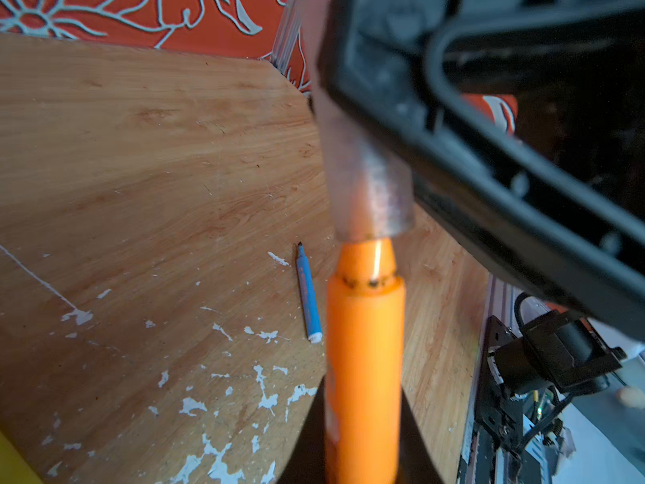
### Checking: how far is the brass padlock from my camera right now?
not in this picture

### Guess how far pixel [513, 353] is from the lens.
355 millimeters

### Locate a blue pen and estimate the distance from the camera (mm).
[307, 293], 318 millimeters

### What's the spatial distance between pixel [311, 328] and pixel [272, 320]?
42 millimeters

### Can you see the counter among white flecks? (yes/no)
yes

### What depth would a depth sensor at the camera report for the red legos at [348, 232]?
can't see any red legos

